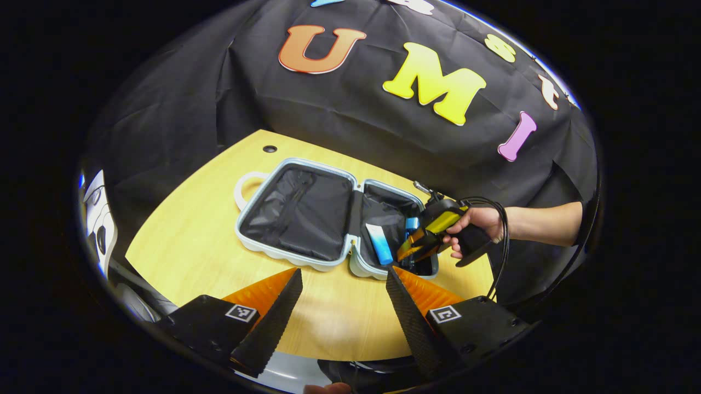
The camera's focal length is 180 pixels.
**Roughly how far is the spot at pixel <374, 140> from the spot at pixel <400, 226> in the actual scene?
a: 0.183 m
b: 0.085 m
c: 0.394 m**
c

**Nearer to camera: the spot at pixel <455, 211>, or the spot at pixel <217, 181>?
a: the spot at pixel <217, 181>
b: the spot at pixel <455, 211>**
b

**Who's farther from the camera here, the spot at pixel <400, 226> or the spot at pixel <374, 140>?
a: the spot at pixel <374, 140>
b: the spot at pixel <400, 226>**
a

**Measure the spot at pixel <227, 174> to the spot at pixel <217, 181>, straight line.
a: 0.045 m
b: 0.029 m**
a

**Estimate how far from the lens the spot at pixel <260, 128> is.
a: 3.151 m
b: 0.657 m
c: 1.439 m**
b

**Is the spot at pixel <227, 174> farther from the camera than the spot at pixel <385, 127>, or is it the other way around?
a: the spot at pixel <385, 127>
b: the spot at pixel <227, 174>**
a

